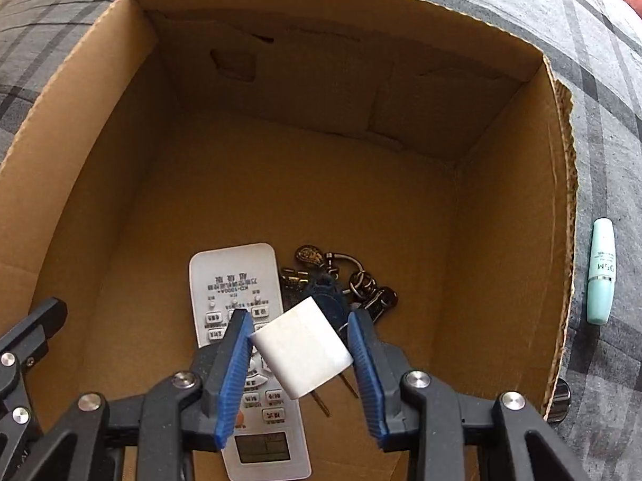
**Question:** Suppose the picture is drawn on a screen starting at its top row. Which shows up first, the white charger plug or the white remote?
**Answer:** the white charger plug

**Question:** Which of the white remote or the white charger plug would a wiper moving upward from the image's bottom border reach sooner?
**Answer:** the white remote

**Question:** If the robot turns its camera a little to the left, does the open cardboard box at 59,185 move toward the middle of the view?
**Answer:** yes

